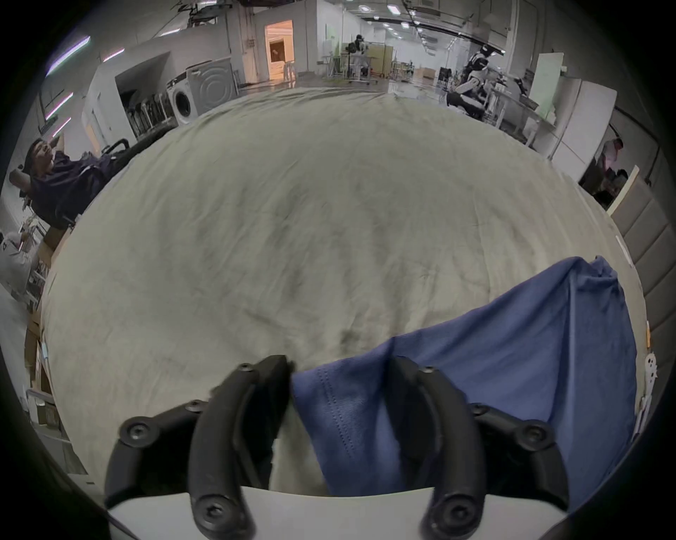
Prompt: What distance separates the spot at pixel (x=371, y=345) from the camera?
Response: approx. 13 centimetres

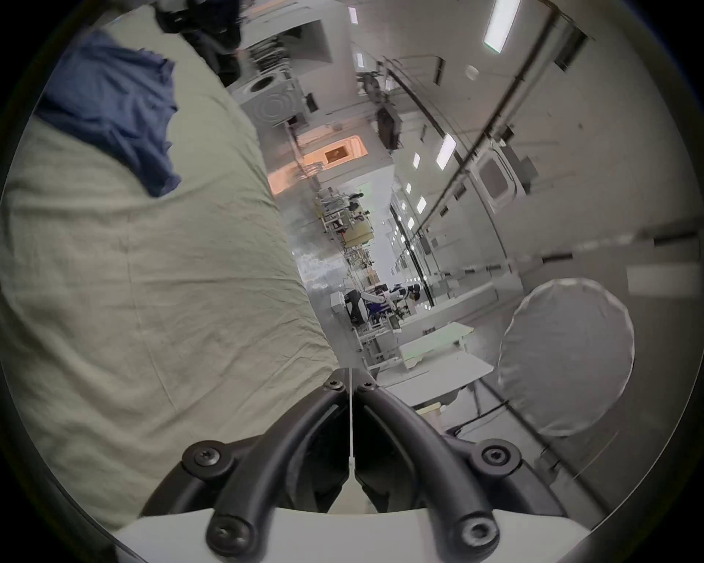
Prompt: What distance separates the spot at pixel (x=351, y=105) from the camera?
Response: approx. 479 centimetres

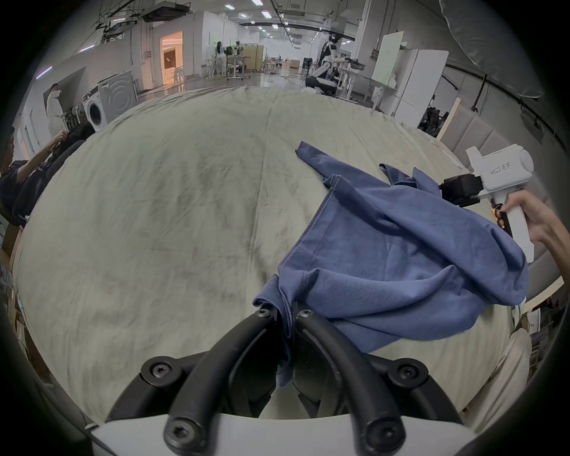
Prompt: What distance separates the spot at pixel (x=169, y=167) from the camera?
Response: approx. 21 centimetres

